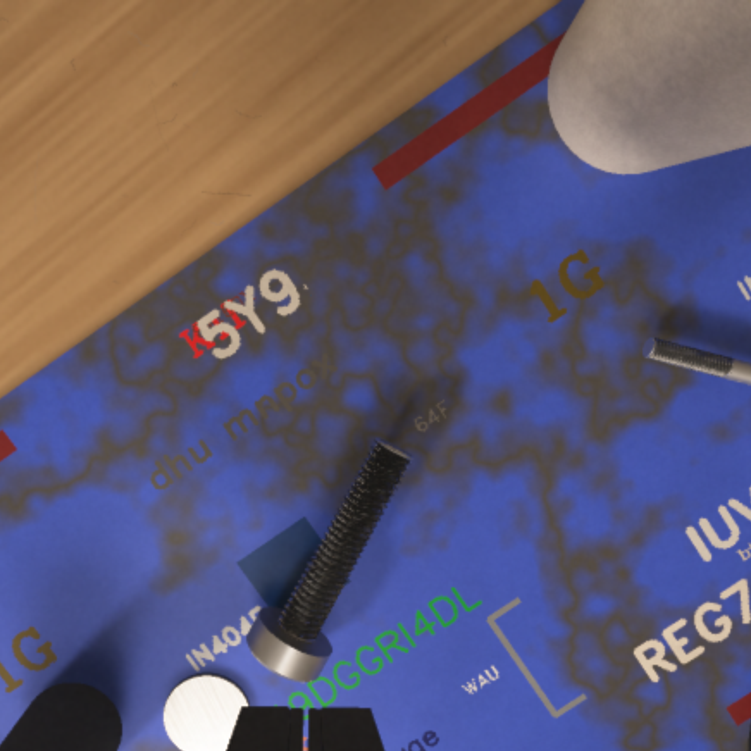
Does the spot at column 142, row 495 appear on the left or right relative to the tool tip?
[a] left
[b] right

[a]

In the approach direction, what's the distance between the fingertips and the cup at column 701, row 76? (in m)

0.011 metres

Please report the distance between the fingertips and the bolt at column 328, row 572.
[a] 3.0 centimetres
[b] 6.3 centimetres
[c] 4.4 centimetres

[b]

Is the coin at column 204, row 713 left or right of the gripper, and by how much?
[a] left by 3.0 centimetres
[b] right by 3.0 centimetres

[a]

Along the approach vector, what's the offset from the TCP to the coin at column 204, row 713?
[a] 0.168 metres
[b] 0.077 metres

[b]

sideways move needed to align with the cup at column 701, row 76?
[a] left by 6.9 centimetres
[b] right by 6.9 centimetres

[b]

